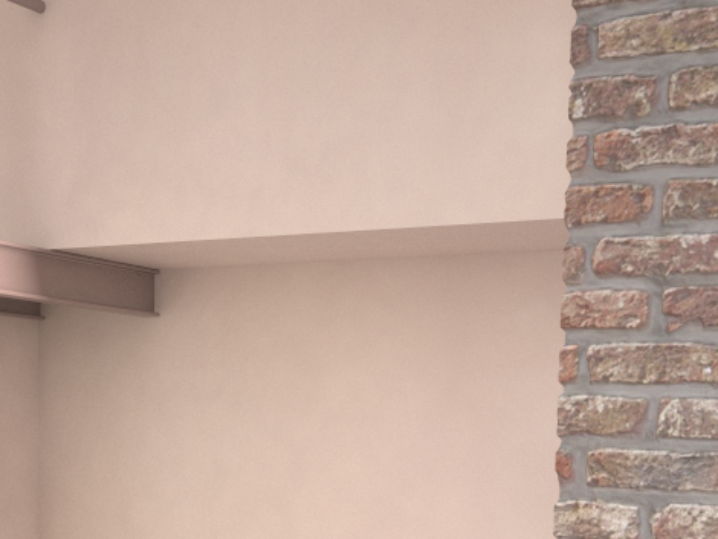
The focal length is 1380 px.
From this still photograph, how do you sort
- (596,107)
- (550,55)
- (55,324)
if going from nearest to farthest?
(596,107) → (550,55) → (55,324)

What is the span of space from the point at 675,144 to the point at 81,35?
4173 mm

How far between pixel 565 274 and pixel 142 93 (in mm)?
3792

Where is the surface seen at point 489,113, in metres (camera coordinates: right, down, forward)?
(0.44, -0.50, 4.90)

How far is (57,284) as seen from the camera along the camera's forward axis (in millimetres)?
5941

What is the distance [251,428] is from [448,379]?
99 cm

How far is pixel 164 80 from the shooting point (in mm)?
5657

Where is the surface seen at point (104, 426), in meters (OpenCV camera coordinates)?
(-1.19, 0.73, 6.54)

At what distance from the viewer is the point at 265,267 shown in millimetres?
6159

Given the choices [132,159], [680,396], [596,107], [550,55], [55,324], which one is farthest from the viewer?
[55,324]

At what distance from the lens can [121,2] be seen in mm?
5804

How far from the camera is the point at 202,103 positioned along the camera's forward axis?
18.2 feet

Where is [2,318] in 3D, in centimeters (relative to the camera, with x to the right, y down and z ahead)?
(-165, 24, 663)

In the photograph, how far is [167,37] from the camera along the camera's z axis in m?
5.67

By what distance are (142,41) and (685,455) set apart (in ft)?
13.4

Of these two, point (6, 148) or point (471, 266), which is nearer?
point (471, 266)

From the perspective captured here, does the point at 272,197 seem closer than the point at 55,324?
Yes

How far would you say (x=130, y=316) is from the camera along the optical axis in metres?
6.52

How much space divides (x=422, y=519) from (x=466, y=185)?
1.46 m

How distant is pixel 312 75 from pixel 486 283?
3.37ft

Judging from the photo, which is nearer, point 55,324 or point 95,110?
point 95,110

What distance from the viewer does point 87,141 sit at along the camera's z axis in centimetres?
583

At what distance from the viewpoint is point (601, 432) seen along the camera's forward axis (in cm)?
208
